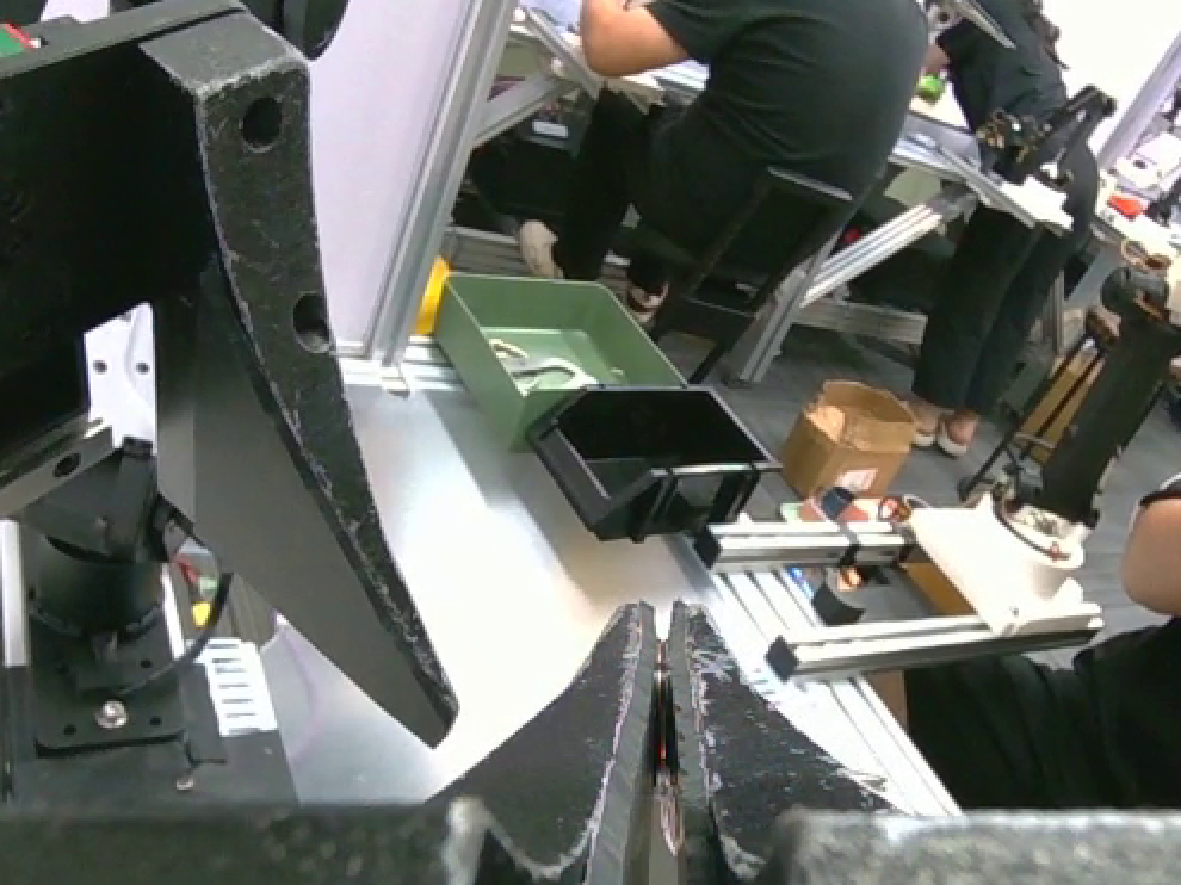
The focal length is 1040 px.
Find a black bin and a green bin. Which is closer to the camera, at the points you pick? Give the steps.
Black bin: pixel (664, 497), depth ≈ 83.6 cm
Green bin: pixel (559, 320), depth ≈ 107.0 cm
Comparison: 83.6 < 107.0
Closer to the camera: black bin
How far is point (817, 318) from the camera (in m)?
3.364
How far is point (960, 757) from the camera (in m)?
1.041
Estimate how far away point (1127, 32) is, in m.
3.273
